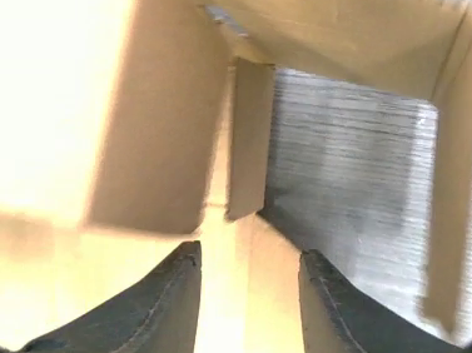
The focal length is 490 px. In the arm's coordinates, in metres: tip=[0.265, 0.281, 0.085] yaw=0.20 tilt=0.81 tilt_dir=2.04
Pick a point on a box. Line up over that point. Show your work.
Box: at (45, 83)
Going straight down, the gripper lands at: (291, 225)
Error right in the picture ≈ -0.028 m
Error up in the picture ≈ 0.045 m
Picture right, in the arm's axes = (cos(yaw), sin(yaw)) = (cos(0.20), sin(0.20)) = (0.980, 0.199)
Picture up, in the arm's axes = (-sin(yaw), cos(yaw)) = (-0.199, 0.980)
Move = error right * picture right + error up * picture up = -0.028 * (0.980, 0.199) + 0.045 * (-0.199, 0.980) = (-0.036, 0.039) m
Target = tip + move = (0.265, 0.281) + (-0.036, 0.039) = (0.229, 0.320) m
Distance to move = sqrt((-0.036)^2 + 0.039^2) = 0.053 m
Lined up before the move (within 0.02 m)? 0.053 >= 0.02, so no
